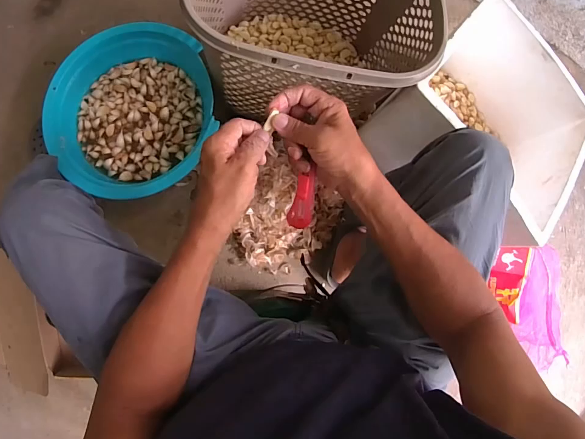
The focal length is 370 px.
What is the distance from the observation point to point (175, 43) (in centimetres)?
72.1

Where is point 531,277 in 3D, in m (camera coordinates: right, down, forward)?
(0.571, 0.150, 0.744)

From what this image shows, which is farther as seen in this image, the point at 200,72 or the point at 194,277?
the point at 200,72

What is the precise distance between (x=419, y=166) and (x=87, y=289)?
0.473 metres

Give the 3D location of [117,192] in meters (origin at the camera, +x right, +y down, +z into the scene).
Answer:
(-0.342, -0.049, 0.671)

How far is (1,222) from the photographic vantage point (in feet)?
1.145

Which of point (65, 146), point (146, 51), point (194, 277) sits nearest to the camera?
point (194, 277)

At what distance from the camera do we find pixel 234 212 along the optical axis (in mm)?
382

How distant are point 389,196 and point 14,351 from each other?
102.8 centimetres

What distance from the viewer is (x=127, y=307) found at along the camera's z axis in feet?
1.295

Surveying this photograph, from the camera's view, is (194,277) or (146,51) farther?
(146,51)

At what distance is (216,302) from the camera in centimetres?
48.3

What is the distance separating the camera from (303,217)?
0.492m

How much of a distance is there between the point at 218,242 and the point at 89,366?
23.6 cm

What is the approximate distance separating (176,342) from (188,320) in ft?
0.098

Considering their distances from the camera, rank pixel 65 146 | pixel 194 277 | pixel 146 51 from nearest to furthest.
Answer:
pixel 194 277
pixel 65 146
pixel 146 51

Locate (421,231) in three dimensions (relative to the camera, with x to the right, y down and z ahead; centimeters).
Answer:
(14.7, 1.6, 40.7)

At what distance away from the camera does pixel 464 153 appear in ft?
1.513

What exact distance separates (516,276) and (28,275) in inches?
34.39

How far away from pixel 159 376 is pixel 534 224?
2.180 ft

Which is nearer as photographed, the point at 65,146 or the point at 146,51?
the point at 65,146

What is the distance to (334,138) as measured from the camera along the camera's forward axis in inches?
15.49

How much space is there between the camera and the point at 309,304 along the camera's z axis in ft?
1.790
